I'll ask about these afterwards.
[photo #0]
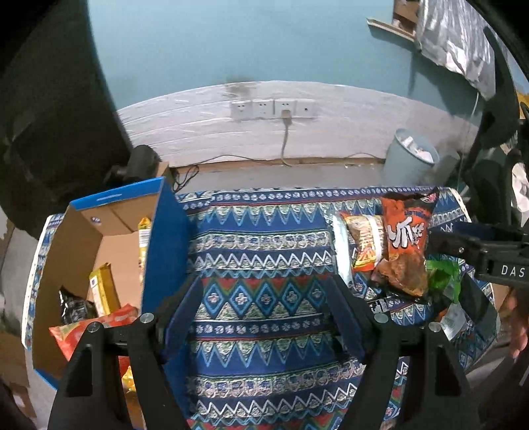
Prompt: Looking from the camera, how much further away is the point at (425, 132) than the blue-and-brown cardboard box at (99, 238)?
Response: 16.9 inches

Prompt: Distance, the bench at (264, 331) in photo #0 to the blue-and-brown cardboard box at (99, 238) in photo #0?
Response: 14.1 inches

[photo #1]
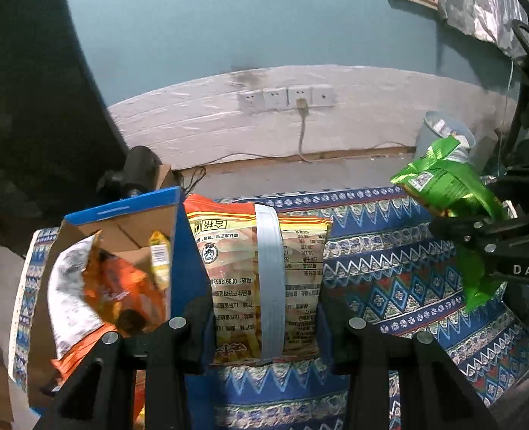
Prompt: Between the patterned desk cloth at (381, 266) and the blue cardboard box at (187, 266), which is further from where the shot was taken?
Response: the patterned desk cloth

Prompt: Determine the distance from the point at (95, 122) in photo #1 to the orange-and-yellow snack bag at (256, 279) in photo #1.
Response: 34.1 inches

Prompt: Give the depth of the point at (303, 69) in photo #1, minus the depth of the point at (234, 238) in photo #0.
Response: 14.0 inches

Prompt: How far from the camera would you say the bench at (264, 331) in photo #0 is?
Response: 9.2 inches

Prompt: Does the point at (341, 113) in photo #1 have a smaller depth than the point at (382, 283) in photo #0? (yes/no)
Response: no

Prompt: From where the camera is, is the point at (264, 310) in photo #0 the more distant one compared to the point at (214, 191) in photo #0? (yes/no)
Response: no

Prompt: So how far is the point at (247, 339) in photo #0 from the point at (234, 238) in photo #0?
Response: 5.7 inches

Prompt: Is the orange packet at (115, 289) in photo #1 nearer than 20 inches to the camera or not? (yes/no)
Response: yes

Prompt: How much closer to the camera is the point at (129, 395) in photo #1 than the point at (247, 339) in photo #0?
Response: 6.9 inches

